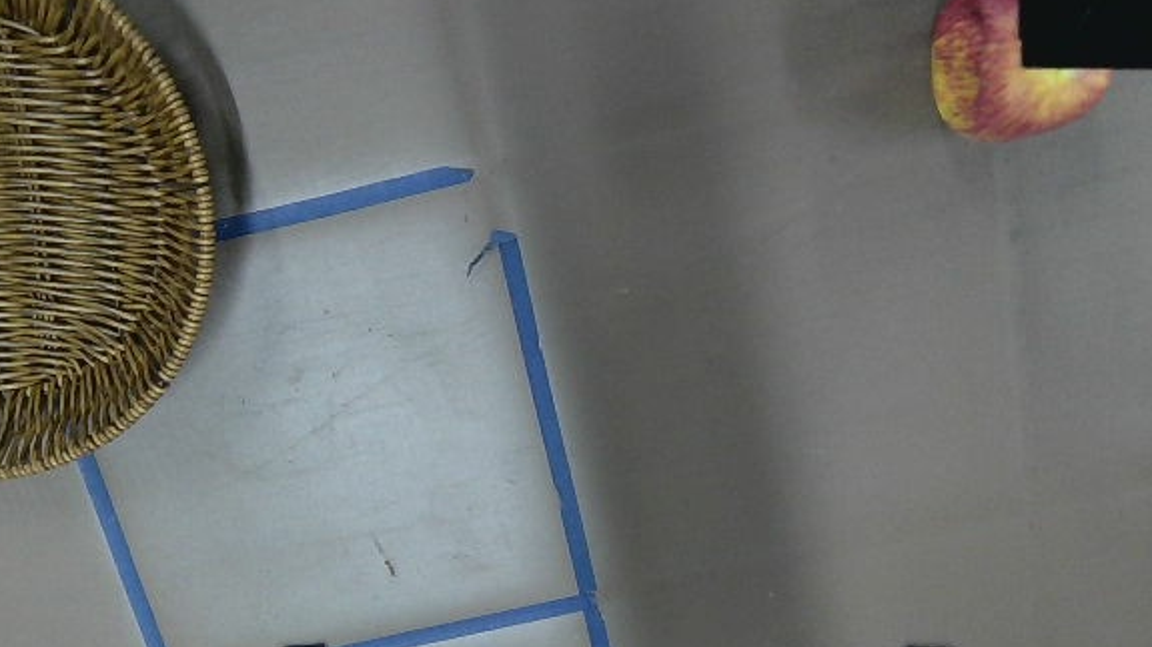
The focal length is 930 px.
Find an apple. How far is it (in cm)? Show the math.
Position in the image: (990, 97)
Edges: (947, 3), (1054, 127)
Span in the image = √((1054 − 947)² + (127 − 3)²) = 164 px
Actual span ≈ 7.1 cm
Distance = focal length × actual span / span in the image = 930 × 7.1 / 164 = 40.3 cm
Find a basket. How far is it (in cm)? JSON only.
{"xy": [43, 177], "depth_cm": 42.7}
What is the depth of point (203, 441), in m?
0.47
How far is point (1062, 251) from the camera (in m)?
0.45
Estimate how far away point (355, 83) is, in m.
0.42
